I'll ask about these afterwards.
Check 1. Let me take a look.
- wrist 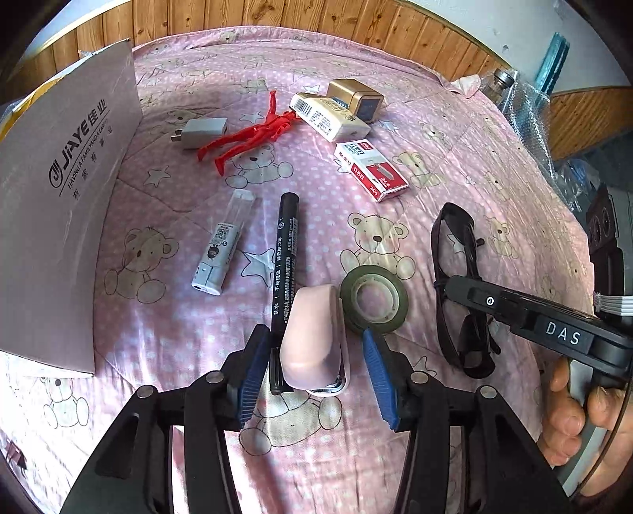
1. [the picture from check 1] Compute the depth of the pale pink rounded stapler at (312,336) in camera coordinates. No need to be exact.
102 mm
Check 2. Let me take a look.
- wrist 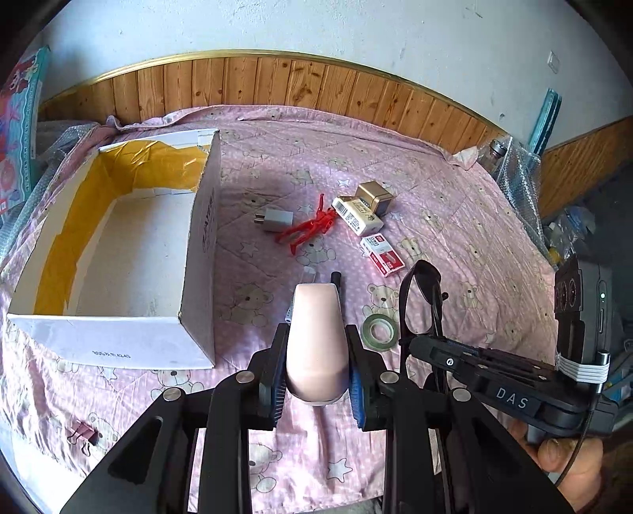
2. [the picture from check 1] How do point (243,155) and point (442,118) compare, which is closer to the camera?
Point (243,155)
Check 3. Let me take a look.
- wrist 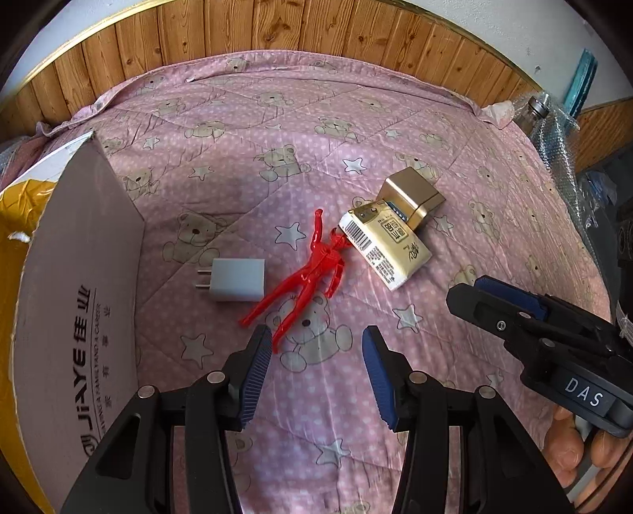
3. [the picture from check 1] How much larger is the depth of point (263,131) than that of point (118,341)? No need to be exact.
91 mm
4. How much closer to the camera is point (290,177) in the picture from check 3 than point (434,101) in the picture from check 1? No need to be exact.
145 mm
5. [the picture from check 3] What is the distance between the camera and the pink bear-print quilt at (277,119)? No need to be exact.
299 mm
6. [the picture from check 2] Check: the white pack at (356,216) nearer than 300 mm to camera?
No
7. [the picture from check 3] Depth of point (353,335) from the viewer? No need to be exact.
188 mm
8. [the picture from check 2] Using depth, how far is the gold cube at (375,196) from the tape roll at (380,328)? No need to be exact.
223 mm
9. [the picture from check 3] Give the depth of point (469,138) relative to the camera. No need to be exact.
386 mm
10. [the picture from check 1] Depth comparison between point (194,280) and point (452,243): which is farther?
Point (452,243)
